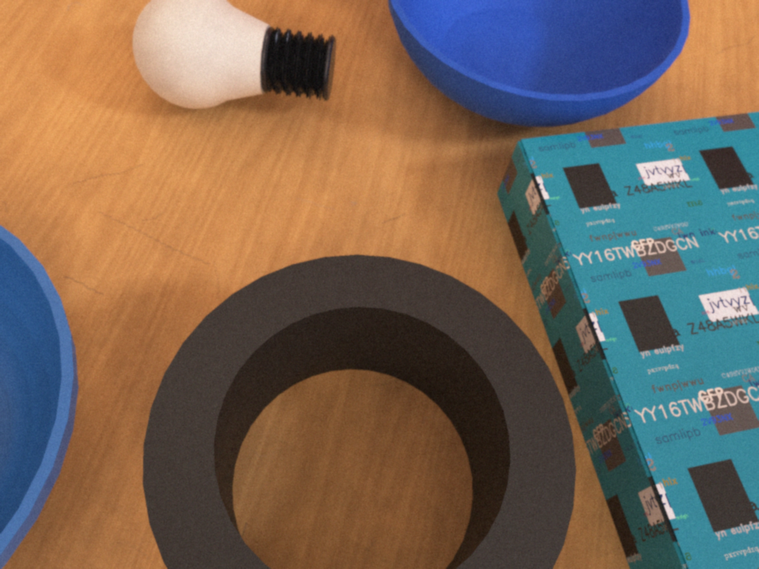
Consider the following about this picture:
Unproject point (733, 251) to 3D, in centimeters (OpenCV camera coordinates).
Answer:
(12.0, -1.1, 23.6)

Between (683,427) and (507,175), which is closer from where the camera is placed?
(683,427)

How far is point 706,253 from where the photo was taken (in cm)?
23.5

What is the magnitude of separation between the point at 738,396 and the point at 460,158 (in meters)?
0.137

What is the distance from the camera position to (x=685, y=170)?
251 mm

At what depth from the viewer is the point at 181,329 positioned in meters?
0.241

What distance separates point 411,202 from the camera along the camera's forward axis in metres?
0.275

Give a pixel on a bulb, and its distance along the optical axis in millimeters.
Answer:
(226, 55), 258 millimeters

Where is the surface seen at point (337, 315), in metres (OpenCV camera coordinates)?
(-0.012, 0.009, 0.201)

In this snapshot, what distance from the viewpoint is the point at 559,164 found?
24.8cm

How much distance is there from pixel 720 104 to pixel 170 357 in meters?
0.261

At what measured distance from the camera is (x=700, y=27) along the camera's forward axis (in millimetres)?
340

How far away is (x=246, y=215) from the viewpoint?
0.871 ft

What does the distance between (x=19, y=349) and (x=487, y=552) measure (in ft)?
0.506

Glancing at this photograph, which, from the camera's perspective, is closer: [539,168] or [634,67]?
[539,168]

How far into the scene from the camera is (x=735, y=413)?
20.8cm

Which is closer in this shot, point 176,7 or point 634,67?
point 176,7

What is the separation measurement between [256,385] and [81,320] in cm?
7.5
